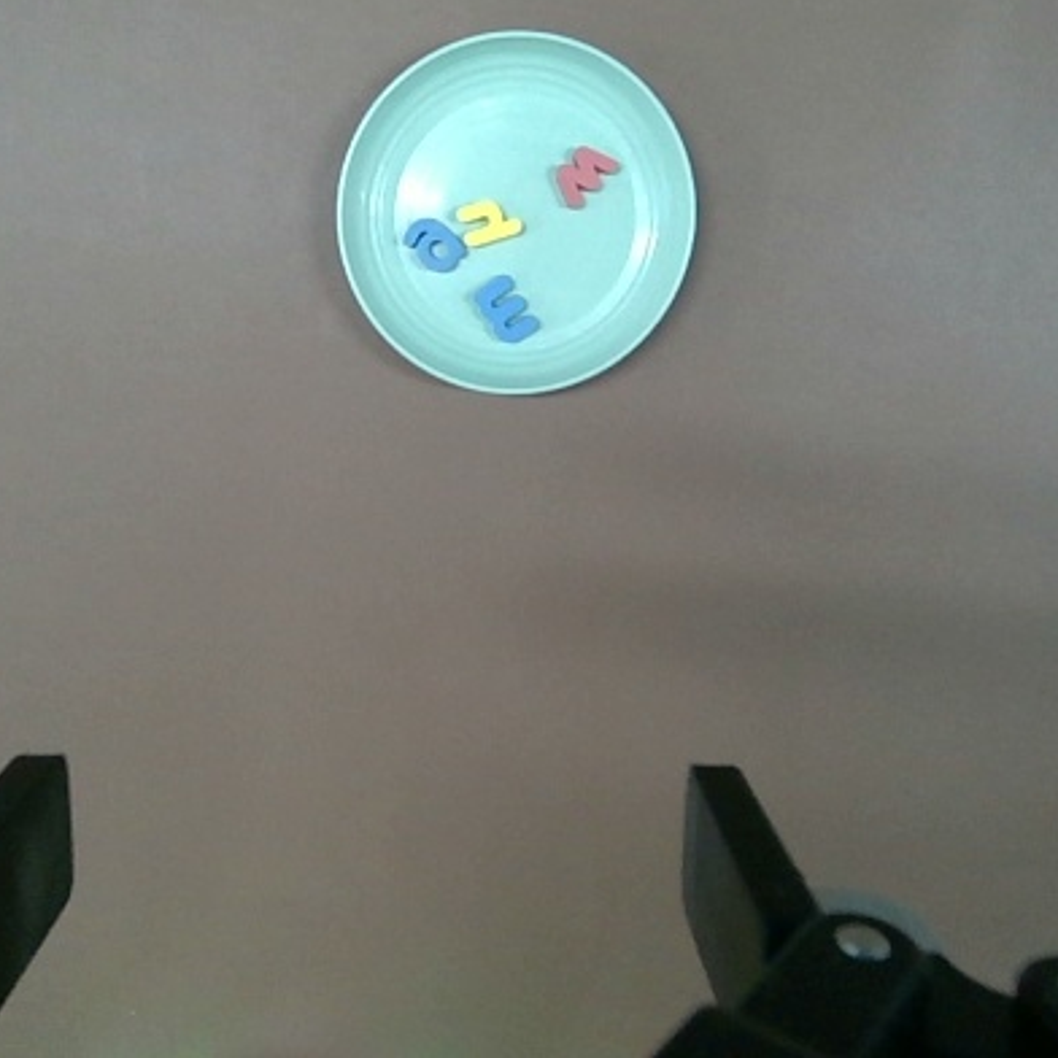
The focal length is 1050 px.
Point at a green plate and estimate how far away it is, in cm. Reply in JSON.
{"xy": [530, 125], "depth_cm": 59.4}
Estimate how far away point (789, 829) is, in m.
0.66
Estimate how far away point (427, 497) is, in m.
0.63
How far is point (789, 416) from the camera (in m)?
0.62
